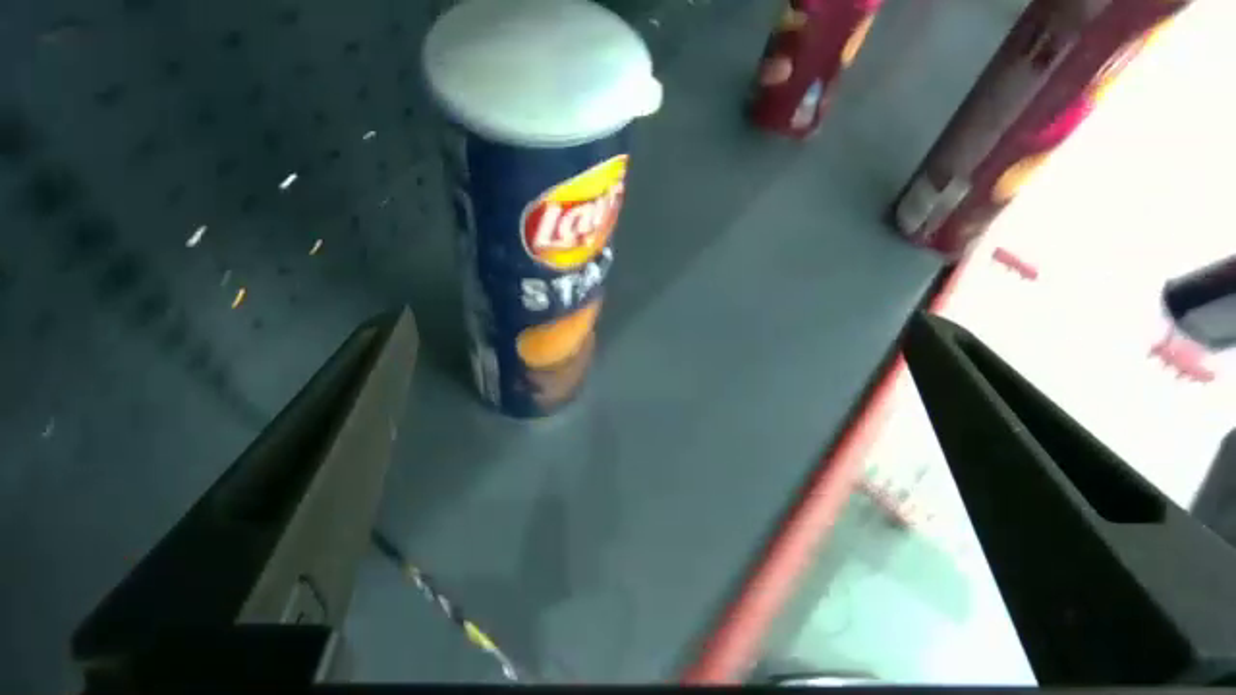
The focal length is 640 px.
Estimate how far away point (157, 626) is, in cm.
6.6
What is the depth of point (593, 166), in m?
0.209
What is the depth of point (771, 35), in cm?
46.3
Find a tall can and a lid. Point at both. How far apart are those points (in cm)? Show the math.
Tall can: at (1074, 39), depth ≈ 33.7 cm
Lid: at (537, 64), depth ≈ 20.0 cm
Difference in the image plane ≈ 28.1 cm
Depth difference = 33.7 - 20.0 = 13.7 cm
Straight-line distance = √(difference in the image plane² + depth difference²) = √(28.1² + 13.7²) = 31.3 cm
